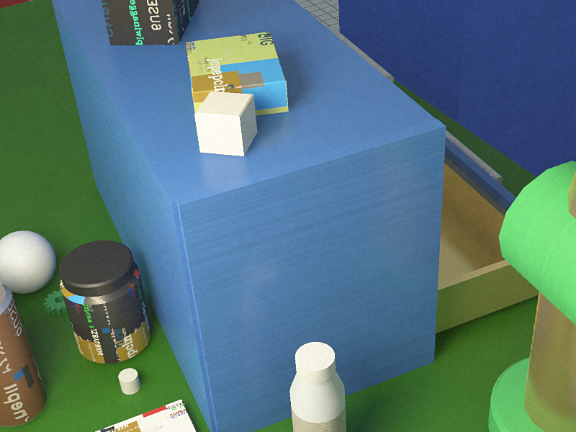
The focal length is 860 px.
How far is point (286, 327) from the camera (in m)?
0.701
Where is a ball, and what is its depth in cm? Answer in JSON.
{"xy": [26, 261], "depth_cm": 88.3}
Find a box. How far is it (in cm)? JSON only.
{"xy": [238, 70], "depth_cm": 68.9}
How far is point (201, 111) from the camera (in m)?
0.627
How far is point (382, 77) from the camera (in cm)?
72.4
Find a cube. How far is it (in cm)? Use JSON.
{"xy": [226, 123], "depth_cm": 62.4}
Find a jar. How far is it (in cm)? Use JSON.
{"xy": [105, 301], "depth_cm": 78.0}
